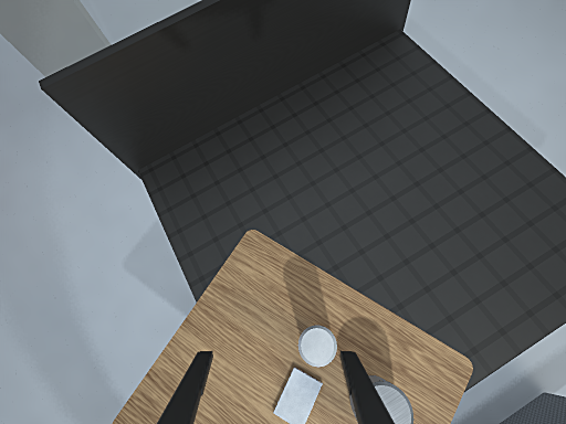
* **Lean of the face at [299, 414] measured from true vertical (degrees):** 90
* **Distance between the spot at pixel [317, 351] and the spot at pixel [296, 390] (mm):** 142
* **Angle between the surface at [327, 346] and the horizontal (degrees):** 1
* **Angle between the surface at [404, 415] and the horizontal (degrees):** 0
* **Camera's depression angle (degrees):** 67
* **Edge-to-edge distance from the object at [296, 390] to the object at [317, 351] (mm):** 23
